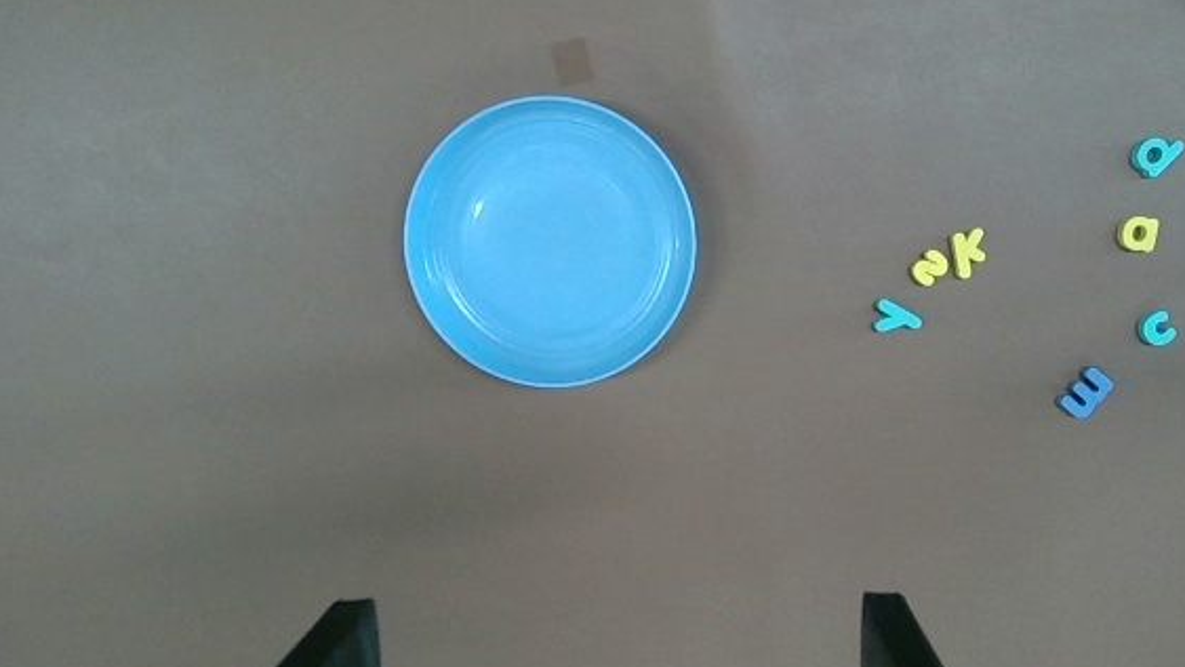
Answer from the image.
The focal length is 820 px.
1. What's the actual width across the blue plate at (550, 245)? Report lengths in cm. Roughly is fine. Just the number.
20
